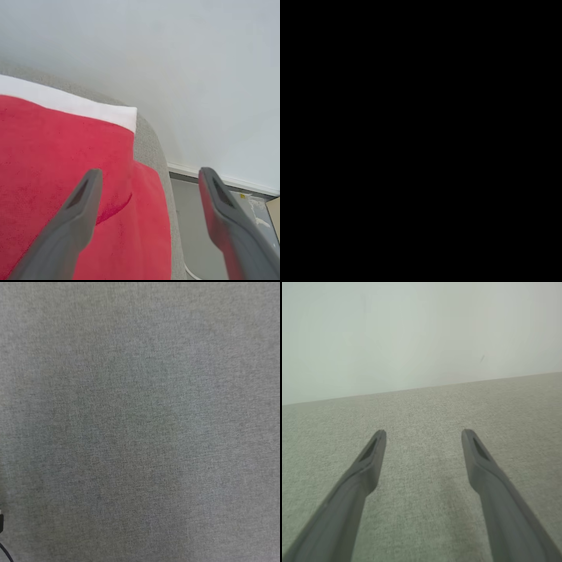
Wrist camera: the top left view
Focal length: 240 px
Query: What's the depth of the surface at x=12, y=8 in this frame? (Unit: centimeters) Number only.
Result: 32.7
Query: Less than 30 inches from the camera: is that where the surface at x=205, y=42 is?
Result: yep
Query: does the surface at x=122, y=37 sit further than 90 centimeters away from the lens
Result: nope
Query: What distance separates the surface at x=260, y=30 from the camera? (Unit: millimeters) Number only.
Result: 357
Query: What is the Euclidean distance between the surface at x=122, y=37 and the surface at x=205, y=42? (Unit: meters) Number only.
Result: 0.121
